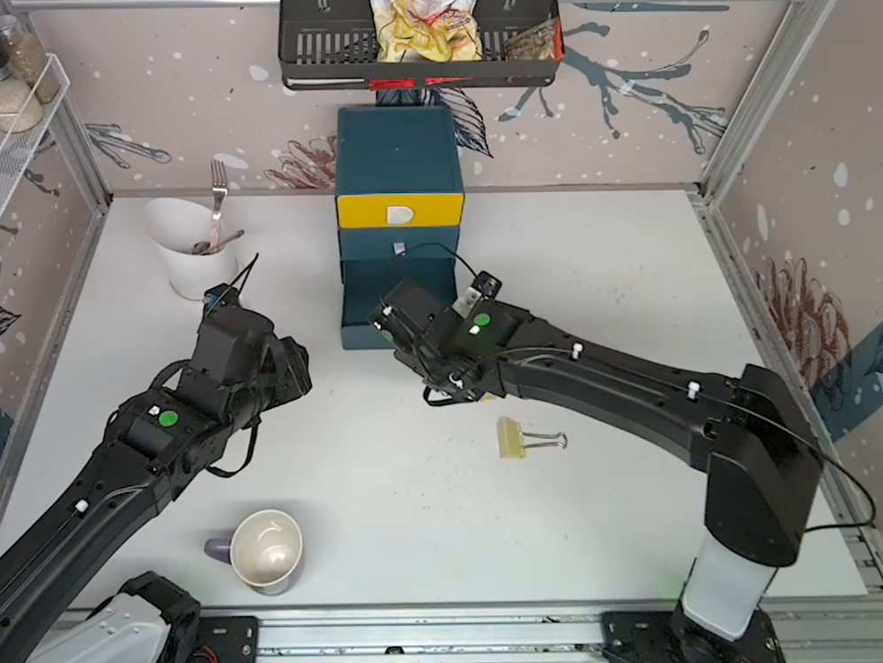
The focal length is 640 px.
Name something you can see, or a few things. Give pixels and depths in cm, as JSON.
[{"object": "teal middle drawer", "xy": [433, 242], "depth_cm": 100.7}, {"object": "yellow top drawer", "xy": [404, 210], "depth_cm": 93.7}, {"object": "white and purple mug", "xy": [264, 548], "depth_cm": 81.7}, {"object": "metal fork", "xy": [218, 173], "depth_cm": 104.3}, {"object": "clear spice jar", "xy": [29, 62], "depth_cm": 86.6}]
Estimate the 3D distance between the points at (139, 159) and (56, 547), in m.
0.883
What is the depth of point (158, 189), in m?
1.266
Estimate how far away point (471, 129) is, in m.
1.202
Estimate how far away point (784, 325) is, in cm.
106.5
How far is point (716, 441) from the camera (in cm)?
45.7
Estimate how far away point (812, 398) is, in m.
0.998
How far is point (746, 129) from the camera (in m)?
1.140
